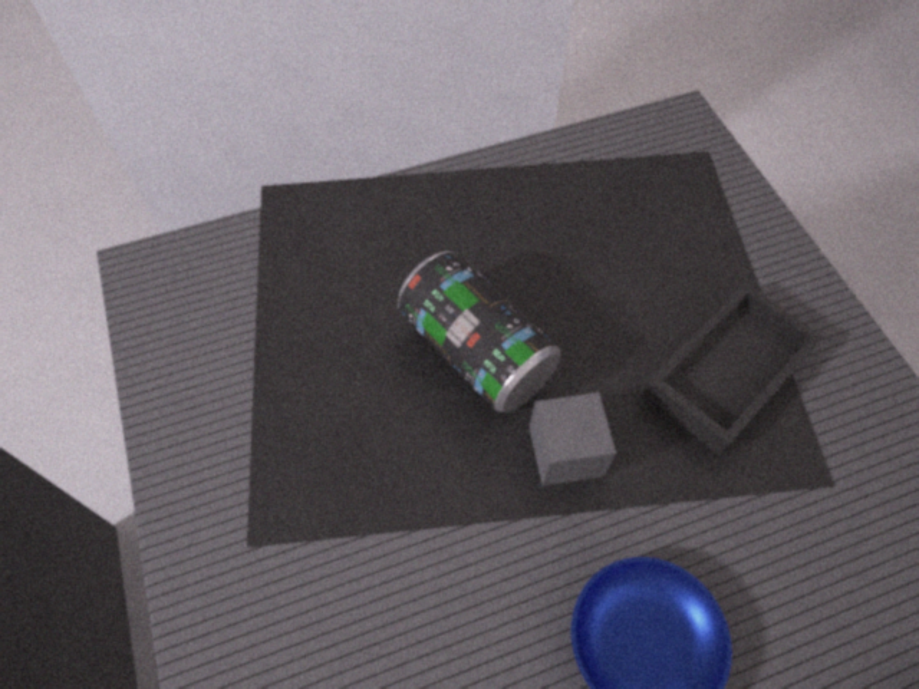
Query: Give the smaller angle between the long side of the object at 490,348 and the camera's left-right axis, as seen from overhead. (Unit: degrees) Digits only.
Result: 49
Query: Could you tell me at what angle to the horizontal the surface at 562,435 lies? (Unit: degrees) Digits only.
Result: 0
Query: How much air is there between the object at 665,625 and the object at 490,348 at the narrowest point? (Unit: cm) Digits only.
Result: 13.0
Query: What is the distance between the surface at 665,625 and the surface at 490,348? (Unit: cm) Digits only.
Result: 22.1
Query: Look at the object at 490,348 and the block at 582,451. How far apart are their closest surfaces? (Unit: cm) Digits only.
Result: 1.6
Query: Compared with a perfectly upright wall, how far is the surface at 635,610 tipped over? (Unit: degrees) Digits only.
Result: 90
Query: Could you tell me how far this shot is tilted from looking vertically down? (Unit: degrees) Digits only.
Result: 30
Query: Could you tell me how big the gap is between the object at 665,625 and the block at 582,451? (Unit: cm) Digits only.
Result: 6.5
